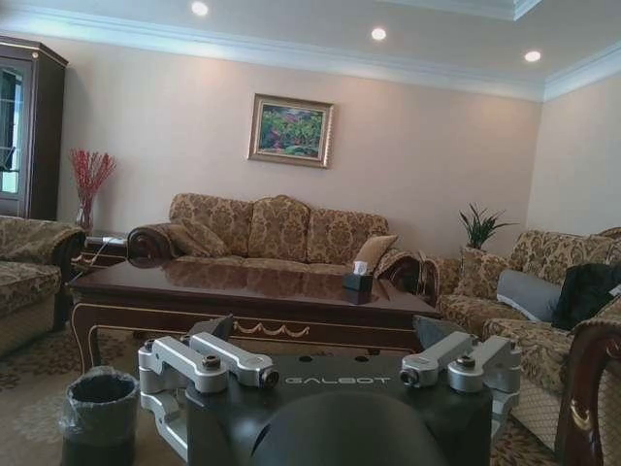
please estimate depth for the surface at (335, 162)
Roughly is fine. 13 ft
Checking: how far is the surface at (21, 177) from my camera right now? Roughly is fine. 11 ft
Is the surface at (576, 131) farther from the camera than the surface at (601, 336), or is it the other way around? the surface at (576, 131)
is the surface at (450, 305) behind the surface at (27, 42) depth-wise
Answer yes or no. no
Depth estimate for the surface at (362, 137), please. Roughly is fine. 13 ft
